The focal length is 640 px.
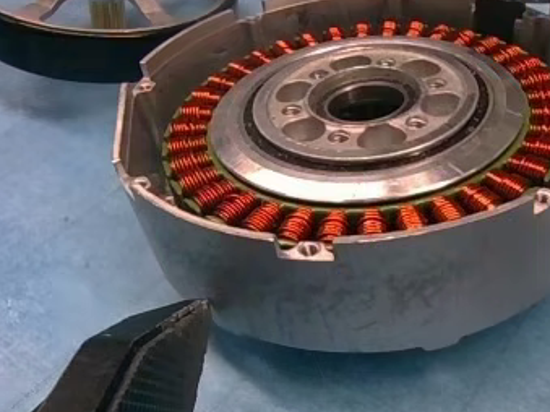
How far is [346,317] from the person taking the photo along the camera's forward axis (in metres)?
0.097

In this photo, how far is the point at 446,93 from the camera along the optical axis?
124mm

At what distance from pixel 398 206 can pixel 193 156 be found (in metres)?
0.043

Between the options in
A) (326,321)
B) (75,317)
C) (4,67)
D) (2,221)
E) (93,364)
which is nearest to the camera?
(93,364)

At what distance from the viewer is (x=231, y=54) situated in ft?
0.517

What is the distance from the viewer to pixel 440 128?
0.115 metres

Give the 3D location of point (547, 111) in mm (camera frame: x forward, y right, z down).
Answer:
(117, 51, -18)

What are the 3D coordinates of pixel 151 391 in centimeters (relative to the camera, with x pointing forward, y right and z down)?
(7.9, -1.5, 2.3)

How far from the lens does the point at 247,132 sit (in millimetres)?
127

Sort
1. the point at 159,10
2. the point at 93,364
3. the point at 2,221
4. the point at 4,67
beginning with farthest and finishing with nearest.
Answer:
the point at 4,67
the point at 159,10
the point at 2,221
the point at 93,364

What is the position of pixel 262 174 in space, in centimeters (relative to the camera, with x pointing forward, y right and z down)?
(11.7, -0.2, -0.6)

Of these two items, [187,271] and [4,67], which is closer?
[187,271]

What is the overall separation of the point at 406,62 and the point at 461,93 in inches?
0.70

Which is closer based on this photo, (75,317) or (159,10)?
(75,317)

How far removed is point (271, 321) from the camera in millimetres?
103

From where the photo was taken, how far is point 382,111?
0.135m

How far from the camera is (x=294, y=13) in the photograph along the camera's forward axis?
0.160 m

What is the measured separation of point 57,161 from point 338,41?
8.8 centimetres

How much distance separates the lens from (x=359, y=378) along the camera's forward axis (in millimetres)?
114

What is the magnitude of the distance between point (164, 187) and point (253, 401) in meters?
0.046

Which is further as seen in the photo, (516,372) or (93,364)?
(516,372)

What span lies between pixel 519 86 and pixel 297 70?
0.046 m

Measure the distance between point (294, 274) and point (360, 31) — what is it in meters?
0.082
